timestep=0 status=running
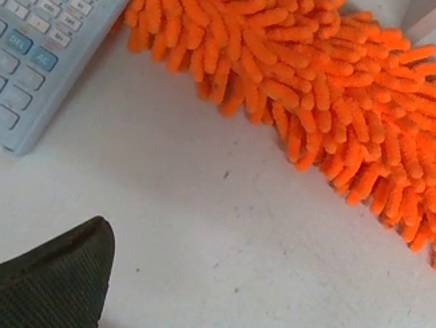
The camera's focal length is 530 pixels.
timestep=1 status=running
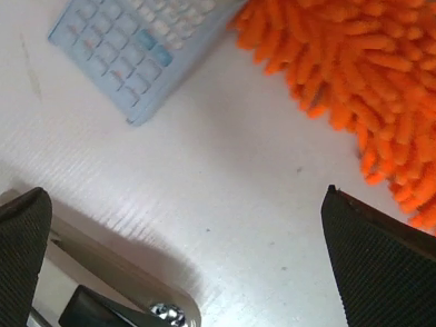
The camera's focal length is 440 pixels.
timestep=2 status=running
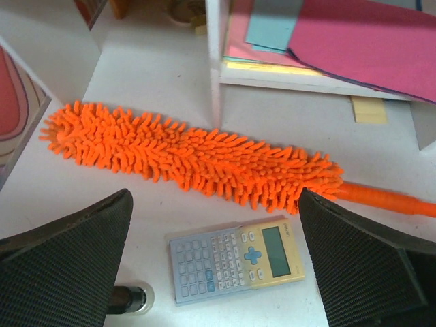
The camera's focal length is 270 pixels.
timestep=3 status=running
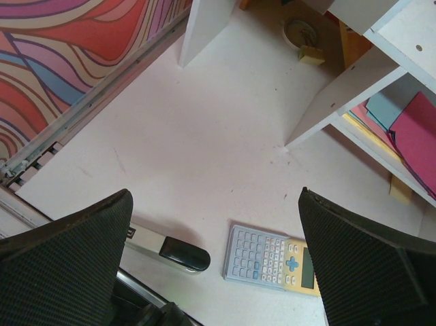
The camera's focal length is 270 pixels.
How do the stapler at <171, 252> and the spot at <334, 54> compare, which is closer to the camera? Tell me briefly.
I'd say the stapler at <171, 252>.
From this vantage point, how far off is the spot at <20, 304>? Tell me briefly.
Roughly 6.7 centimetres from the viewpoint.
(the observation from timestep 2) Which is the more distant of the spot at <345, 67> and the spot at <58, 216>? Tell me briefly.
The spot at <58, 216> is more distant.
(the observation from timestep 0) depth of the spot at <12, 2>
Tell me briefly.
24.4 centimetres from the camera.
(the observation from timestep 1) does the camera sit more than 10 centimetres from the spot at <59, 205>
yes
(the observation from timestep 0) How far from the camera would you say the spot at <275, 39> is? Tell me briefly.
Somewhere near 26.1 centimetres.
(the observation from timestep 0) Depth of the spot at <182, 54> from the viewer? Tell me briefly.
Estimated at 26.7 centimetres.
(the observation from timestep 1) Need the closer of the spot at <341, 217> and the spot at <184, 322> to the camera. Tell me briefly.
The spot at <341, 217> is the nearer one.
